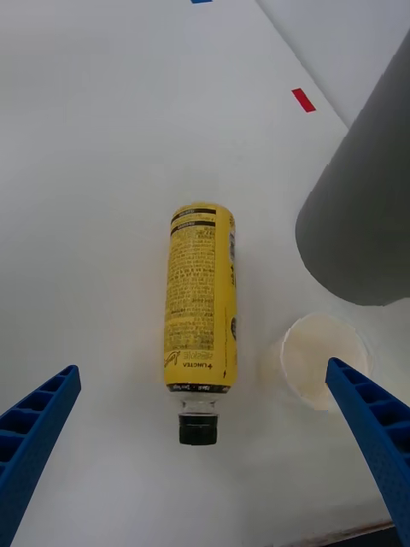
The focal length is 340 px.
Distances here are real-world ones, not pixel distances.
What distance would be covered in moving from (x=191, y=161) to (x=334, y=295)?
0.229 m

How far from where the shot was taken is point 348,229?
0.934ft

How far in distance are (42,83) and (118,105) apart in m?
0.097

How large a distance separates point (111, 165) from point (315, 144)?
27.3cm

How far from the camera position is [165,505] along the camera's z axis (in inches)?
10.65

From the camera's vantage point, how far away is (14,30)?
0.441m

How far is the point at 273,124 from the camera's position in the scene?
457 millimetres

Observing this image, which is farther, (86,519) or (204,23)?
(204,23)

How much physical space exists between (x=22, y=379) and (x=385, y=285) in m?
0.339

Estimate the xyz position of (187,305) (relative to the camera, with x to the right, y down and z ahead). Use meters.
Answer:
(-0.013, 0.026, 0.274)

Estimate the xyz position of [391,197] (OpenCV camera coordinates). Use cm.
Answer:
(12.8, -5.3, 22.7)

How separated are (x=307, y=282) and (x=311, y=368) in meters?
0.129

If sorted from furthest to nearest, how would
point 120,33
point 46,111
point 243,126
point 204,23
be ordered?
1. point 204,23
2. point 120,33
3. point 243,126
4. point 46,111

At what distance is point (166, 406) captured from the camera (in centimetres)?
29.9

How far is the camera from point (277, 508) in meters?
0.284

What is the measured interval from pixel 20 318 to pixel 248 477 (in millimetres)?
248

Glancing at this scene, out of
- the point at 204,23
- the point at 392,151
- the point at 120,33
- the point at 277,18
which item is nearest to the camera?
the point at 392,151

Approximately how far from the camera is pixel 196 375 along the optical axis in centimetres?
25.4

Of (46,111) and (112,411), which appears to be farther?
(46,111)

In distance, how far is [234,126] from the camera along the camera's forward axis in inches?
17.44

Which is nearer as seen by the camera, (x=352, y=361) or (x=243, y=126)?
(x=352, y=361)

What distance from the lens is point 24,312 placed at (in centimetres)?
30.8

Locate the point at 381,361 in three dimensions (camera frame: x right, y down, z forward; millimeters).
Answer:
(188, 93, 352)
